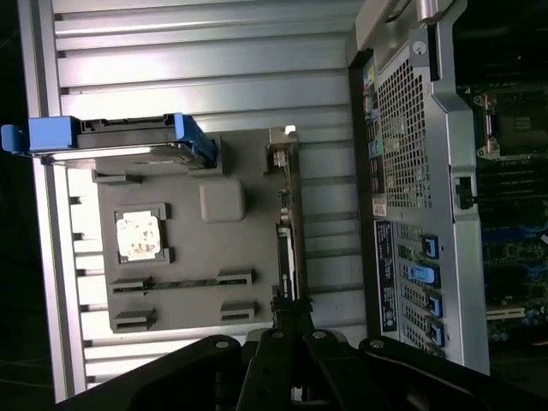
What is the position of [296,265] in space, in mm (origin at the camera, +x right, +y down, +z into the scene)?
(21, 51, 305)

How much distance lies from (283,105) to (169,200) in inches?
6.33

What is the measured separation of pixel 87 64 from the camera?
365mm

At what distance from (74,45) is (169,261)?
258 millimetres

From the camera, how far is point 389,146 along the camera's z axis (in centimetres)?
30.0

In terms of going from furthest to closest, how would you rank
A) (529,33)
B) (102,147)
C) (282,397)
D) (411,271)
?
(529,33) → (411,271) → (102,147) → (282,397)

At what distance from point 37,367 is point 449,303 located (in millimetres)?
1449

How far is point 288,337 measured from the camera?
0.344 ft

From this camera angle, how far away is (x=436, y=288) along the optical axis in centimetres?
23.0

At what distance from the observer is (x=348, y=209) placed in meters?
0.371

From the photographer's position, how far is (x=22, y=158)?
1.156 m

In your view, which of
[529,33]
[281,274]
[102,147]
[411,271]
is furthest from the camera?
[529,33]

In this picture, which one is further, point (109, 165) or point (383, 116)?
point (383, 116)

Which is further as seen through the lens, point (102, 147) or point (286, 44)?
point (286, 44)

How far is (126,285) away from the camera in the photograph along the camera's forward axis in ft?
1.111

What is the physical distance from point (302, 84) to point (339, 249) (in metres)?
0.186

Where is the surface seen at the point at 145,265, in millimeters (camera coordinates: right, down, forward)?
(-132, 58, 350)

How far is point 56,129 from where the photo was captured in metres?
0.208

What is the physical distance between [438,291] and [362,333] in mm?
167

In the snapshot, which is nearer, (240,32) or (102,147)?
(102,147)

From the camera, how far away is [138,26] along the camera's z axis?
14.37 inches

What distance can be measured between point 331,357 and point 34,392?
60.12 inches

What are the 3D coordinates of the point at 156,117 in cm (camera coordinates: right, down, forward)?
(-7.5, -5.9, 21.6)
